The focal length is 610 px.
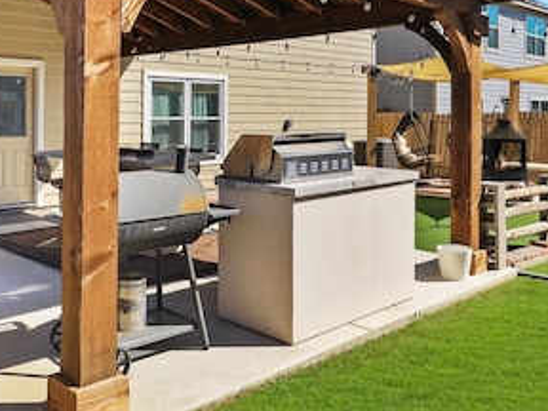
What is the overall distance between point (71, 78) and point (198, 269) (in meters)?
3.21

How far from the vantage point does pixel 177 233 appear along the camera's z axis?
337cm

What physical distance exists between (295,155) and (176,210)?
3.00 feet

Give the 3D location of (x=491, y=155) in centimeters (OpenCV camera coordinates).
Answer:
(257, -65, 761)

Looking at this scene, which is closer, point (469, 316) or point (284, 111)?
point (469, 316)

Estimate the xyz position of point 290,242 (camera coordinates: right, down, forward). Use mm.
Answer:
(82, 203, 3711)

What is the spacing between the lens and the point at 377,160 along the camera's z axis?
13.2 m

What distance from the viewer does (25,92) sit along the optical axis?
7.76m

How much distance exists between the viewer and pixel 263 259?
12.8ft

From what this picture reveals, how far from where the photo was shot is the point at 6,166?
304 inches

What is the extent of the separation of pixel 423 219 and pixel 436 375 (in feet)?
17.9

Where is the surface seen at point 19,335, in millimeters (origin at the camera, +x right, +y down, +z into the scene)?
(-1588, 802, 3783)

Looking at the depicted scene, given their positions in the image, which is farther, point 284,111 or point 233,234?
point 284,111

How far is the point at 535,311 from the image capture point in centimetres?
489

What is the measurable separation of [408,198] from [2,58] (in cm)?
554

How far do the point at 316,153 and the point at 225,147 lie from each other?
655 centimetres

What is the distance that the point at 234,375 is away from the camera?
3.35m

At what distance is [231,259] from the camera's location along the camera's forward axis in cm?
410

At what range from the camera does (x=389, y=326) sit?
4291 millimetres

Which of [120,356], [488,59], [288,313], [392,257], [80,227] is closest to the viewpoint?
[80,227]

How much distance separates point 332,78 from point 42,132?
6254mm

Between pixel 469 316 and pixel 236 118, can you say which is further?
pixel 236 118

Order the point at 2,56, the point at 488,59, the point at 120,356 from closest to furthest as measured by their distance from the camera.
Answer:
the point at 120,356 < the point at 2,56 < the point at 488,59
